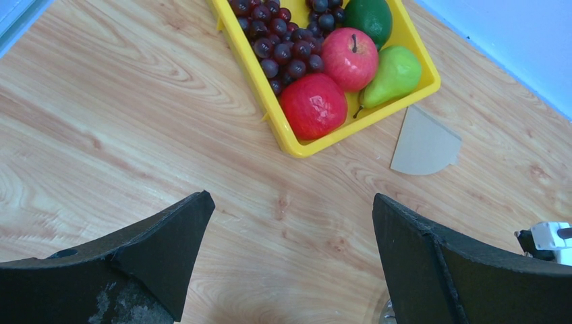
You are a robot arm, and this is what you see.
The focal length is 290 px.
| distance between the spot at pixel (29, 41) and the coffee filter @ (425, 145) | 50.5 centimeters |
| range to the coffee filter @ (425, 145) | 44.5 centimeters |
| closer to camera (the spot at pixel (375, 40) vs the spot at pixel (29, 41)) | the spot at pixel (29, 41) |
| 3D distance between the spot at pixel (367, 235) and the spot at pixel (303, 171) | 12.2 centimeters |
| the spot at pixel (320, 283) / the spot at pixel (375, 40) distance | 31.8 centimeters |
| the spot at pixel (523, 50) / the spot at pixel (91, 66) distance | 67.5 centimeters |
| the spot at pixel (303, 171) distance from lens | 37.1 centimeters |
